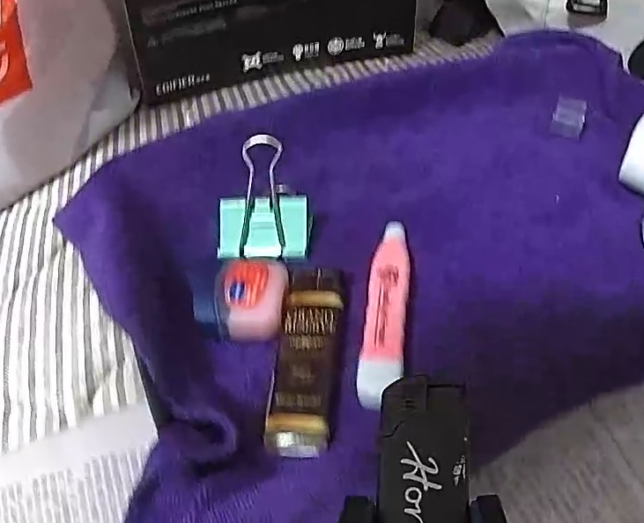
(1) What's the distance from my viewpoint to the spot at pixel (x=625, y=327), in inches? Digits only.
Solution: 7.9
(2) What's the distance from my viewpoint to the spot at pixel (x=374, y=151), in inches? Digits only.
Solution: 11.9
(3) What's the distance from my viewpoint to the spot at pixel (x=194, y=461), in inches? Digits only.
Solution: 5.8
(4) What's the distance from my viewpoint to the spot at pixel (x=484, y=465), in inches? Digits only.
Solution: 6.8
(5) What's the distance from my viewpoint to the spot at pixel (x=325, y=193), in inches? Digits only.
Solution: 11.0
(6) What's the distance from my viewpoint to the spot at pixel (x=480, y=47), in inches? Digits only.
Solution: 16.8
